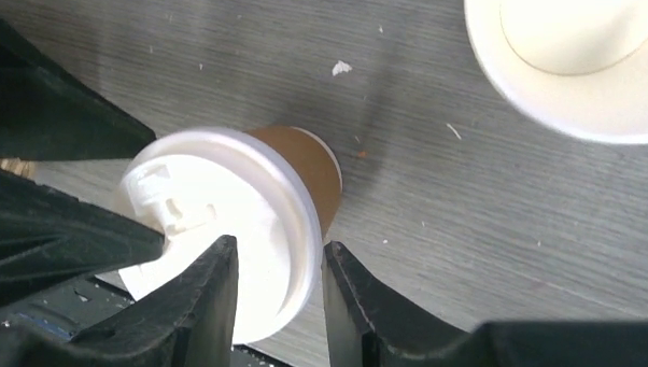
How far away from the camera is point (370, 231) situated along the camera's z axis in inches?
10.36

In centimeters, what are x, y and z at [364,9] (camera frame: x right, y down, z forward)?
(1.9, -8.6, 23.3)

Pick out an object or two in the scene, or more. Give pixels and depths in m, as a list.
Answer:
- open white-lined cup (580,25): 0.205 m
- lid (203,197): 0.164 m

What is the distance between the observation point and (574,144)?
223mm

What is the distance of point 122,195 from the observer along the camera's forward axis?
0.174 m

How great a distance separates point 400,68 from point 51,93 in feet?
0.520

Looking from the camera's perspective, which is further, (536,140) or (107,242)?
(536,140)

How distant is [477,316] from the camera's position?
0.849 ft

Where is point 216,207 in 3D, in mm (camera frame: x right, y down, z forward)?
(-38, 8, 164)

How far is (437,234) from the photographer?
25.3cm

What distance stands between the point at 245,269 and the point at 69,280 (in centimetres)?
6.6

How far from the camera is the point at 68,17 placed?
11.13 inches

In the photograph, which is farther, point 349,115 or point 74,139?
point 349,115

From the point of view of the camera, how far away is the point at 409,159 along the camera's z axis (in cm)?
24.6

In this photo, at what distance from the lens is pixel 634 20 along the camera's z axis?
0.650 ft

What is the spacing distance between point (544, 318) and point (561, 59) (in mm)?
130

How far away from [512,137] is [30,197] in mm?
204

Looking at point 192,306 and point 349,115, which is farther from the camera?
point 349,115
